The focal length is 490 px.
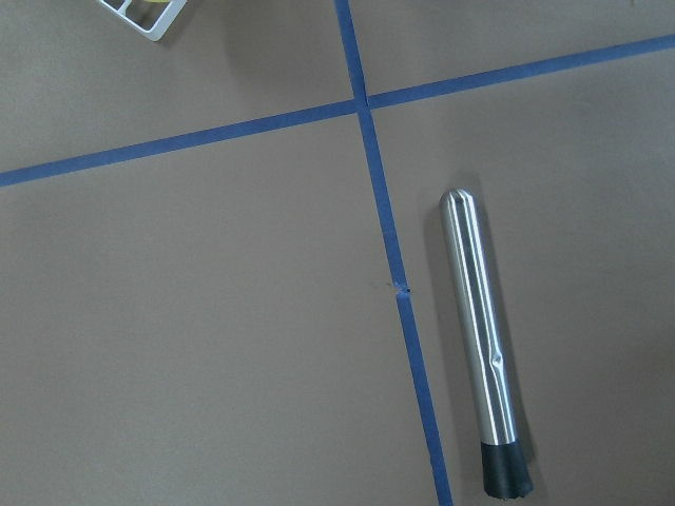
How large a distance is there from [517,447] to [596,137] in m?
0.225

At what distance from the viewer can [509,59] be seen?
35.2cm

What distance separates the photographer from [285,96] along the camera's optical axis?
0.354 metres

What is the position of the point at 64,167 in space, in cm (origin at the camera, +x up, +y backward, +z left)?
(6.4, -35.5, 19.8)

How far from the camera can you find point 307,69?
0.353m

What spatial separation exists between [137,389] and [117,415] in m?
0.024

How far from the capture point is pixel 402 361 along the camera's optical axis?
35.2cm

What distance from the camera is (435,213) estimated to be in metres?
0.352

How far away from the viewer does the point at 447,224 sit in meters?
0.343

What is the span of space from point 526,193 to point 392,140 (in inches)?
4.06

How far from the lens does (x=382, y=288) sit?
353 mm

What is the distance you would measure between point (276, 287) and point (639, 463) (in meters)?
0.290

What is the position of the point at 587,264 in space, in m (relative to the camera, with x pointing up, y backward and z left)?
(-0.006, -0.351, -0.179)

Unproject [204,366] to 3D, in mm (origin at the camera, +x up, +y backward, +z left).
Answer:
(-80, -353, 96)

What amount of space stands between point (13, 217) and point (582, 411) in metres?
0.434

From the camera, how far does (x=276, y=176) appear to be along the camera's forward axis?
1.160 ft

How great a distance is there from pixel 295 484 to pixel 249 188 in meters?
0.216

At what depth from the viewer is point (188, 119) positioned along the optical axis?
1.162 feet
